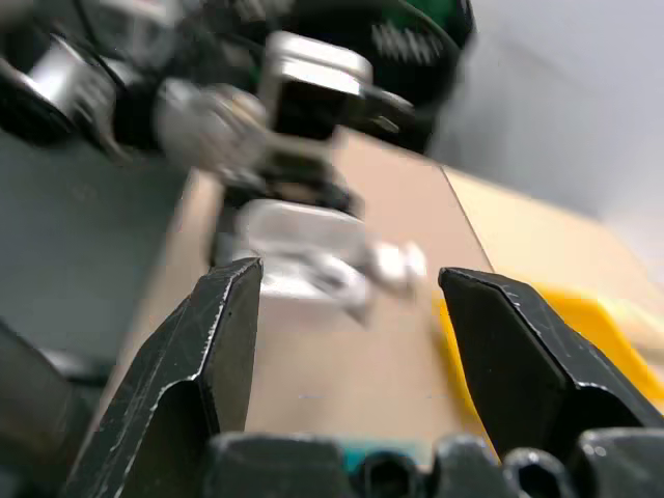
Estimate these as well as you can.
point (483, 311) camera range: 80mm
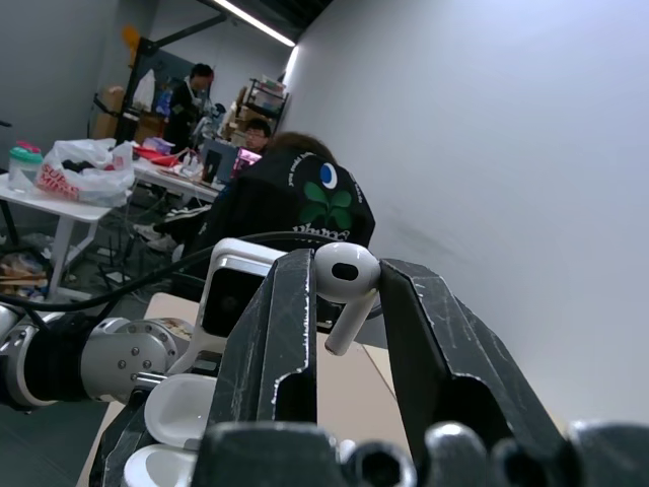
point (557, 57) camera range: 1026mm
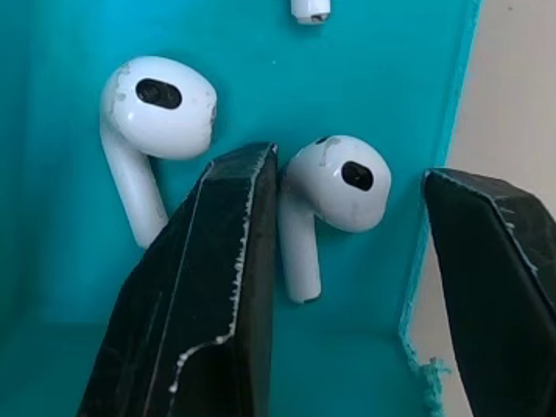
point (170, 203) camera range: 107mm
